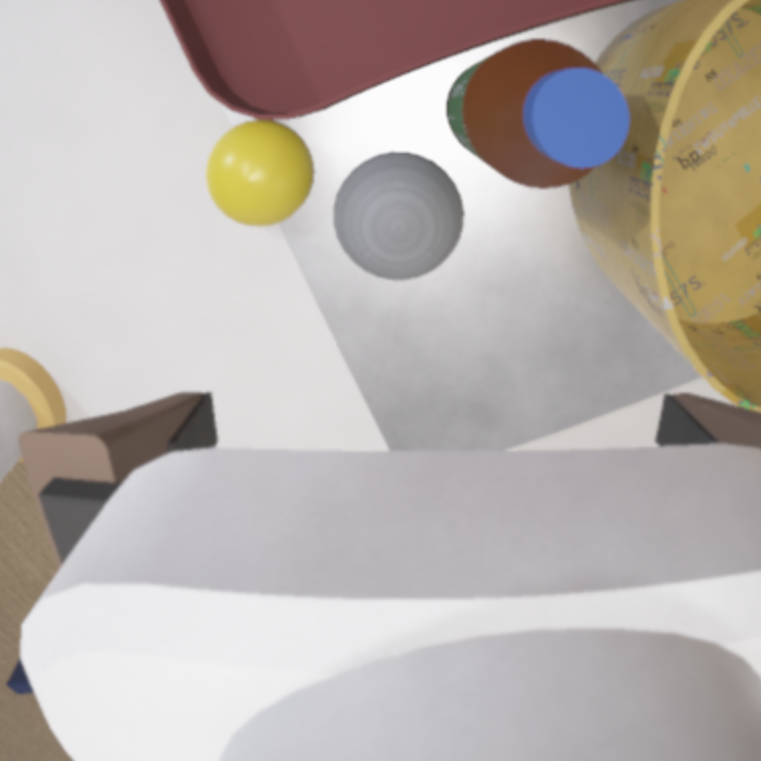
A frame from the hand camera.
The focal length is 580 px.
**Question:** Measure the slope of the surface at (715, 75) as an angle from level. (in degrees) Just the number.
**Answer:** 0

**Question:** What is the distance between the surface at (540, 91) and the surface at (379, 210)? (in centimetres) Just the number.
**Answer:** 11.7

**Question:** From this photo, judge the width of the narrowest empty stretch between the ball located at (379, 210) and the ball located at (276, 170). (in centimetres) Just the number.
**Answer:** 1.4

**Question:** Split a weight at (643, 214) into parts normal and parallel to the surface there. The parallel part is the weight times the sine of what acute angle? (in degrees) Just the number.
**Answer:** 88

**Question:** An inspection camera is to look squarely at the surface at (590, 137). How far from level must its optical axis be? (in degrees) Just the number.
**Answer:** 90

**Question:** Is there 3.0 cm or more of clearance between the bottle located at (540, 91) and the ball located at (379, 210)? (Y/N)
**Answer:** N.

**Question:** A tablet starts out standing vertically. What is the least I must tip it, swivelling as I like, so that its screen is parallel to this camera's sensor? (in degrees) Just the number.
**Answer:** 63

